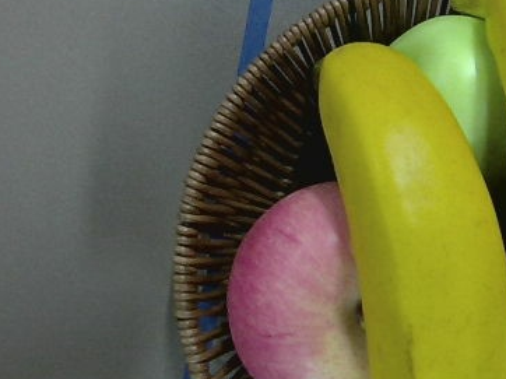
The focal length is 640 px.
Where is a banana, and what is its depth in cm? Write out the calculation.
Pixel: (428, 251)
Opposite edges: (358, 274), (503, 251)
Span in the image = sqrt((503 - 358)^2 + (274 - 251)^2) = 147 px
Physical span ≈ 4.0 cm
Depth = focal length * physical span / span in the image = 640 * 4.0 / 147 = 17.4 cm
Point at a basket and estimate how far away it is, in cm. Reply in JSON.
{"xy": [263, 150], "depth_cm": 26.5}
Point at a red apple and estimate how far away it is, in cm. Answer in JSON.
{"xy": [294, 301], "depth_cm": 20.4}
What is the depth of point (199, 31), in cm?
29.0
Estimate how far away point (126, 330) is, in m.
0.278
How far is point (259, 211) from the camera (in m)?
0.270
